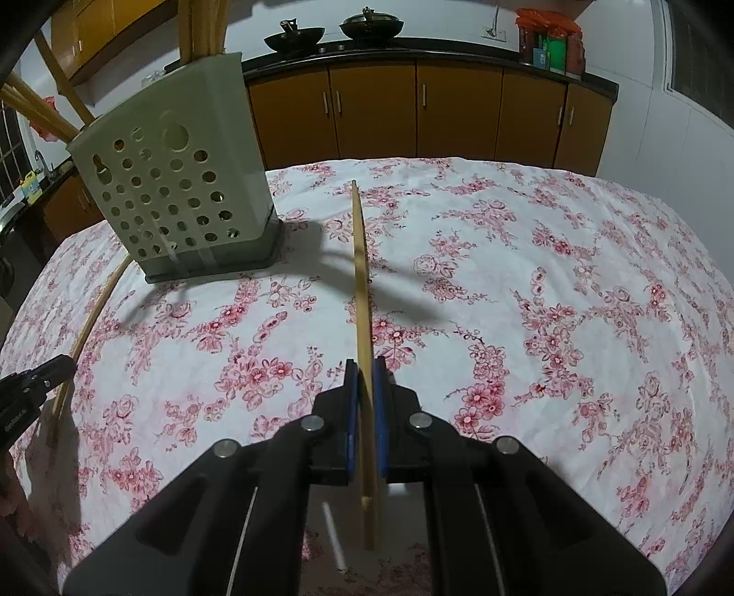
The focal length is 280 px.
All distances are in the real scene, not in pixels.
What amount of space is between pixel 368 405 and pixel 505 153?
153.9 centimetres

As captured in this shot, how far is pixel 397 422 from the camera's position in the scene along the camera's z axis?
8.0 cm

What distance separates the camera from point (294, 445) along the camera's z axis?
0.221 feet

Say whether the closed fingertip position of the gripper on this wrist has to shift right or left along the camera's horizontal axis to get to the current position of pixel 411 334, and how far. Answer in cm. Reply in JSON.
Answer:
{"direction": "right", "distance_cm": 2.3}

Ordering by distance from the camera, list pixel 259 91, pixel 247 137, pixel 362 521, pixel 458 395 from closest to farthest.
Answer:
pixel 362 521 < pixel 458 395 < pixel 247 137 < pixel 259 91

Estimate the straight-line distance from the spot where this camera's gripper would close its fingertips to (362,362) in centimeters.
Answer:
0.8

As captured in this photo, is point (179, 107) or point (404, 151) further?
point (404, 151)

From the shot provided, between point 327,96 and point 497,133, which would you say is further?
point 497,133

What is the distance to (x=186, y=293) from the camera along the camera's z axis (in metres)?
0.180

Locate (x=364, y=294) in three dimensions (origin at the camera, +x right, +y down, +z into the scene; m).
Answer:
(-0.001, -0.003, 0.162)

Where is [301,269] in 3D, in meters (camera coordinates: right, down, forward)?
(-0.043, -0.020, 0.186)

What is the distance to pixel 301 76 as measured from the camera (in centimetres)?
93.6

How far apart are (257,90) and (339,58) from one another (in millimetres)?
400

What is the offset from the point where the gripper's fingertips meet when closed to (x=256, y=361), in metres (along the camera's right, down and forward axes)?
(-0.060, -0.003, 0.012)

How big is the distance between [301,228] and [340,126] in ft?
3.914

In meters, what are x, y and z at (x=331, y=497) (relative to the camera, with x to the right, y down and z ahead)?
(-0.014, 0.083, 0.096)

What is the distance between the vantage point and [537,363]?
127mm

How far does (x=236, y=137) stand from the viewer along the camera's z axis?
131 millimetres

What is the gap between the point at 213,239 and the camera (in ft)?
0.562

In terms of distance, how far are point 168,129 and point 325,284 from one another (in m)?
0.137

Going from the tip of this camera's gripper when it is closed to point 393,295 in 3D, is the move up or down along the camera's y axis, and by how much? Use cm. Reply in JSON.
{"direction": "up", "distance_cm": 3.9}

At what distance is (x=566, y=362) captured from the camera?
124 millimetres

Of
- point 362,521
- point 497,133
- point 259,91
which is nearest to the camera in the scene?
point 362,521

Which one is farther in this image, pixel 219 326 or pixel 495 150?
pixel 495 150

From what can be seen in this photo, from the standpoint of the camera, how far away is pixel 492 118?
1065 mm

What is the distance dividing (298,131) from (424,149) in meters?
0.617

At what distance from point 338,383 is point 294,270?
0.088 metres
